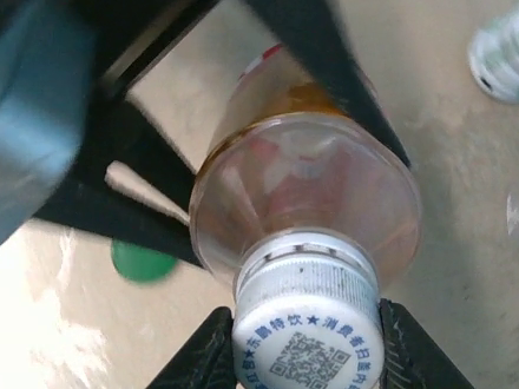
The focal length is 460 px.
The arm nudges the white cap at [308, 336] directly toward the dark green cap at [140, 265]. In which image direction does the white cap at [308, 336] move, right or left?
left
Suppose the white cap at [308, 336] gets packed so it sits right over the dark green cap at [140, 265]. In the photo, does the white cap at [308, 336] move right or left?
left
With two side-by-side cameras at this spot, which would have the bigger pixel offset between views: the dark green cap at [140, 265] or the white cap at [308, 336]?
the white cap
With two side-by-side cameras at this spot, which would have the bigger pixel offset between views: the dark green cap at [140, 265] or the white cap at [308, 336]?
the white cap
